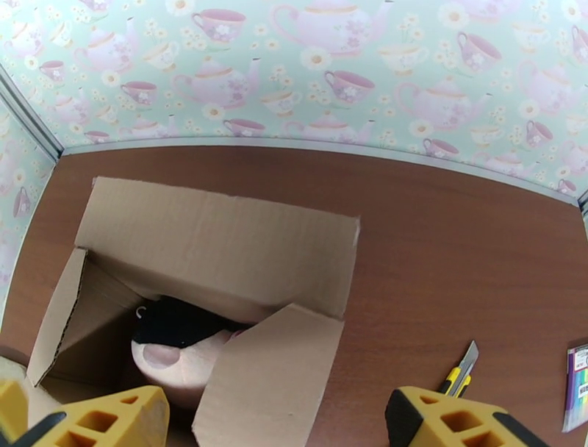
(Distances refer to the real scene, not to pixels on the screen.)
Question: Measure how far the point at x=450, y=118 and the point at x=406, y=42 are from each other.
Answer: 14.5 cm

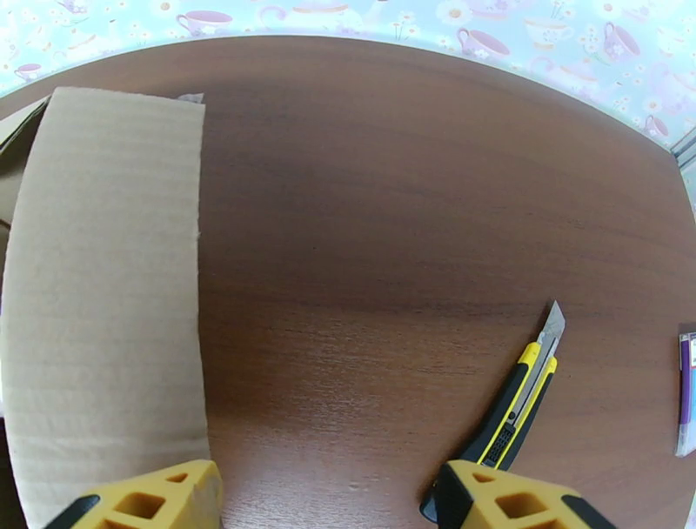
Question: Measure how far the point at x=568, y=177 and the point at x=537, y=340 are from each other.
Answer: 16.8 cm

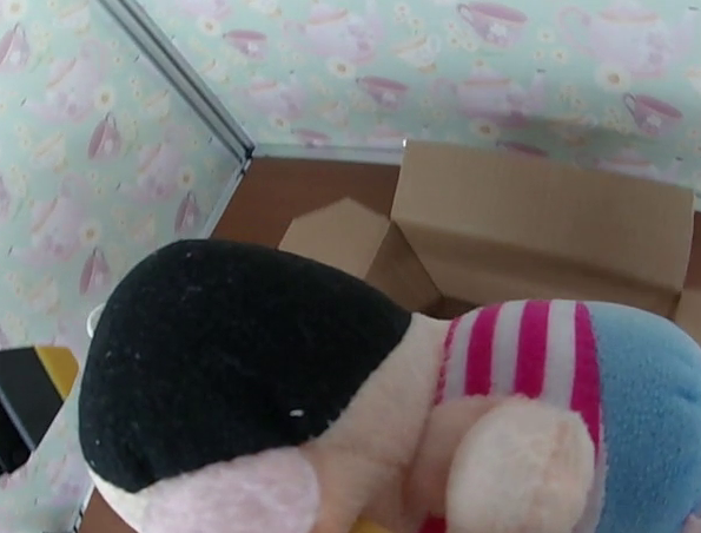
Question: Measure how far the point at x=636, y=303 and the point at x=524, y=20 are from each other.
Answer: 28.0 cm

